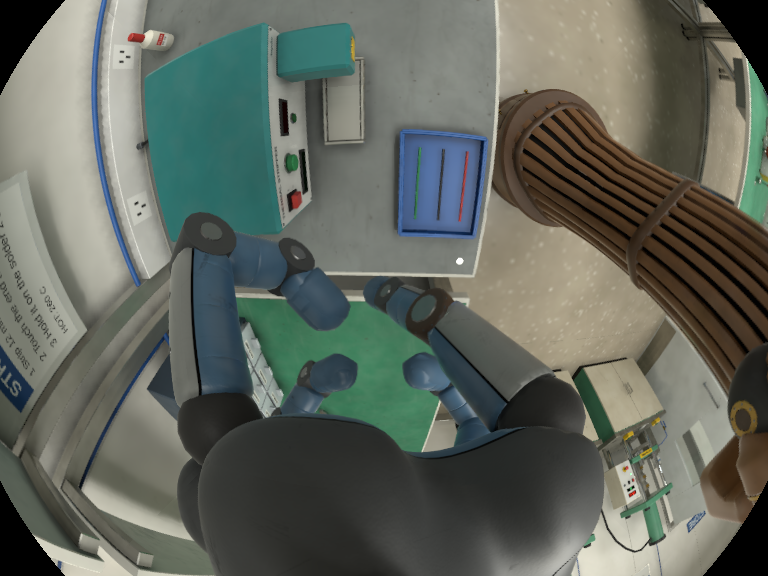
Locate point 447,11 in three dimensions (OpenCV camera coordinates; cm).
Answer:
(9.6, -41.9, 22.1)

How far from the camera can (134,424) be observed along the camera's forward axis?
13.74 inches

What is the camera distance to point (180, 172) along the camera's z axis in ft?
0.77

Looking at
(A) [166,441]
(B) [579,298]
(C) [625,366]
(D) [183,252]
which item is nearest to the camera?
(D) [183,252]

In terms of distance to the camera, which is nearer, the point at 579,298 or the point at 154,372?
the point at 154,372

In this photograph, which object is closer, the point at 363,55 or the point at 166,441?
the point at 363,55

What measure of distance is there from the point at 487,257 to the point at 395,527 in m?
1.45

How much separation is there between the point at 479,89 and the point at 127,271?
0.79 m

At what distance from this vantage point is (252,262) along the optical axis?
0.09 metres

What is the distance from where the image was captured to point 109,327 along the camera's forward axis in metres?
0.29

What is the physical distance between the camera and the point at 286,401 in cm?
14.8

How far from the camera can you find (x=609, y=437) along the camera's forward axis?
128.0 centimetres

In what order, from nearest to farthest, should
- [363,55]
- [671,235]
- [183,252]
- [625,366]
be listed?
[183,252], [363,55], [671,235], [625,366]

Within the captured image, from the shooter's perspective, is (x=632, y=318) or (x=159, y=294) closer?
(x=159, y=294)

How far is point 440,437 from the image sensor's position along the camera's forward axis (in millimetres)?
2082

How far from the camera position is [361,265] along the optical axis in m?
0.48

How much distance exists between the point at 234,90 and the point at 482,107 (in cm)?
34.4

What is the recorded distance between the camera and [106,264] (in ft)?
1.05

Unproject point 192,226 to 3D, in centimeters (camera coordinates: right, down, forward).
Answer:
(-6.3, -2.0, 6.7)

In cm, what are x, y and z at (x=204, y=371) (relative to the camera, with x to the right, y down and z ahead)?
(-4.1, 1.9, 4.7)

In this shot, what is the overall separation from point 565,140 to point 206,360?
1.04 metres

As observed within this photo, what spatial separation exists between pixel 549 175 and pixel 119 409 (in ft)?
4.57

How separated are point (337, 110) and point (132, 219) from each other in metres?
0.47
